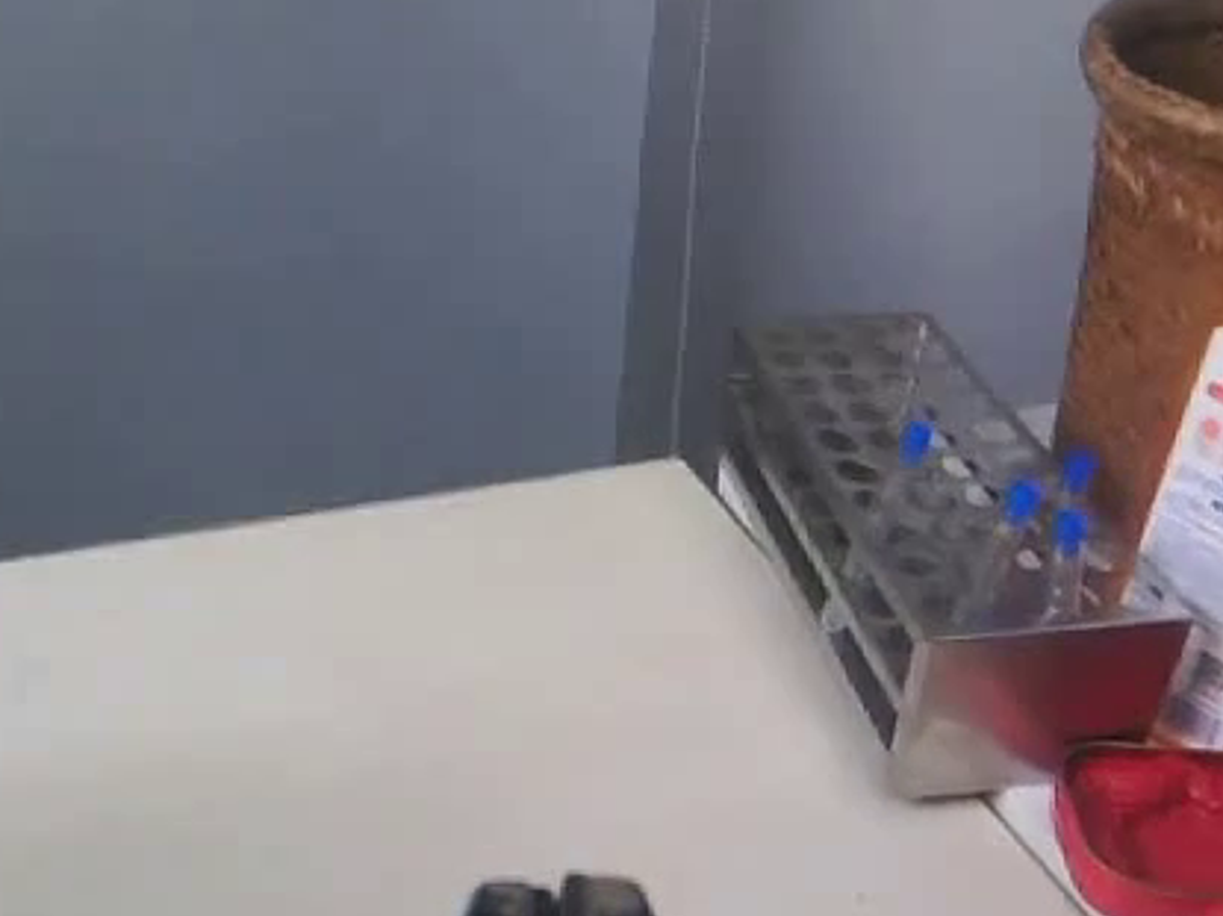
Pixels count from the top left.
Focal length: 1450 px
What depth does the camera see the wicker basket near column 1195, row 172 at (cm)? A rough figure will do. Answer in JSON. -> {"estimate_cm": 61}
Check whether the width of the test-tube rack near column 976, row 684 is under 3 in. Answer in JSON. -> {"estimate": false}
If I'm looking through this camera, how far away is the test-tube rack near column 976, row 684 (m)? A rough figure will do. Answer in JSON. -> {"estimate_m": 0.57}
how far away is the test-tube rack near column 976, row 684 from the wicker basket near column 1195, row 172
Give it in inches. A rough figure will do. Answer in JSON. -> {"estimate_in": 9}
